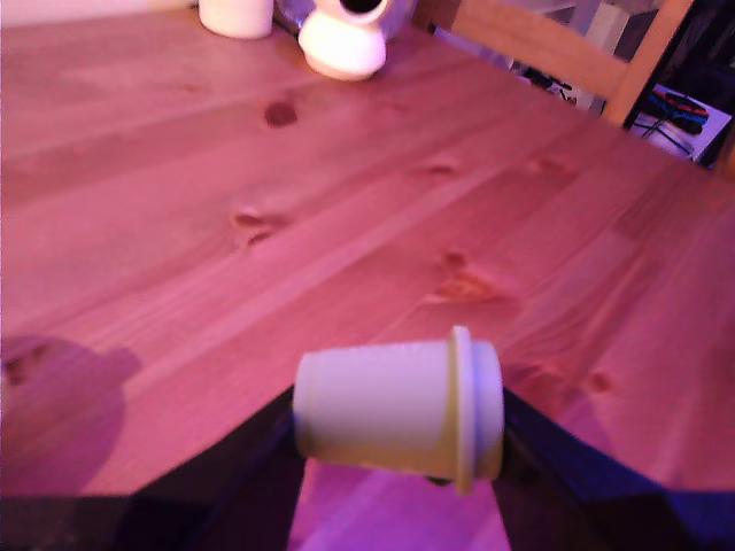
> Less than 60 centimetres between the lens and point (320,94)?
Yep
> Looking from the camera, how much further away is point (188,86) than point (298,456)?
30.0 centimetres
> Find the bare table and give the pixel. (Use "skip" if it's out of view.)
(345,185)
